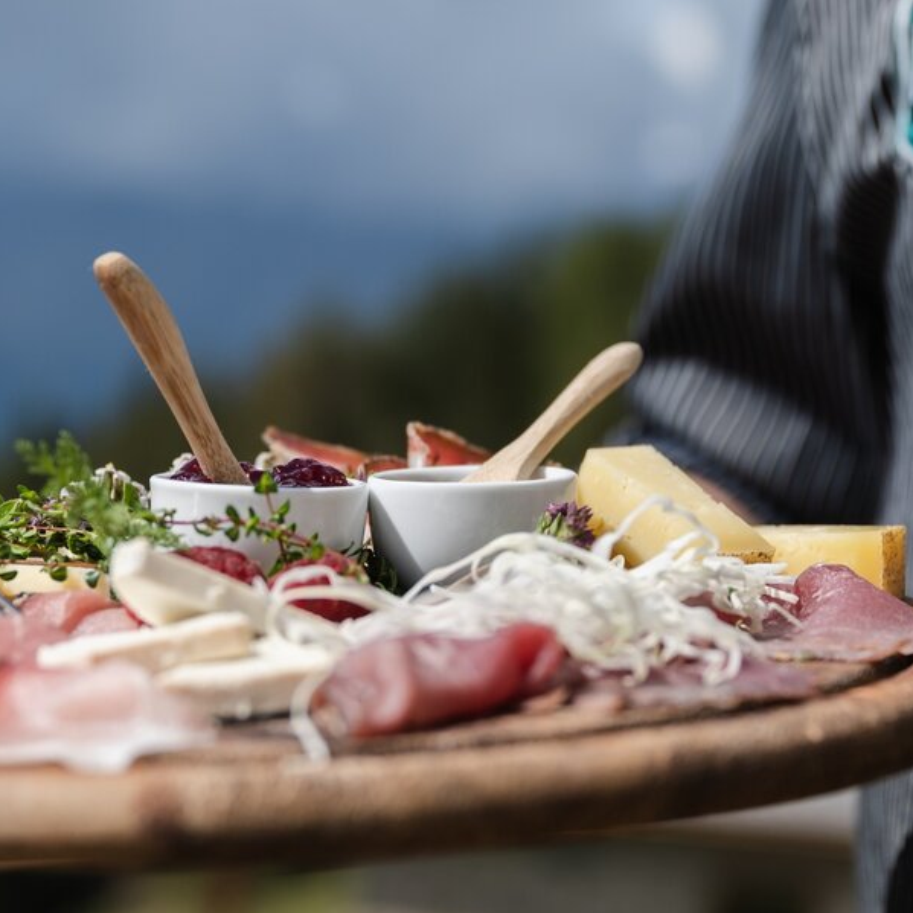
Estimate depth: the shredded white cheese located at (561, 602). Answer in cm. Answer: 55.3 cm
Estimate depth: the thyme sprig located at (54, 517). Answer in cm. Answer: 65.5 cm
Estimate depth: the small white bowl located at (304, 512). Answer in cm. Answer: 60.3 cm
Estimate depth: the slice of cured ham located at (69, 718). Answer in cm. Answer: 48.3 cm
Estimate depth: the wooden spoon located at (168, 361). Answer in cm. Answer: 61.0 cm
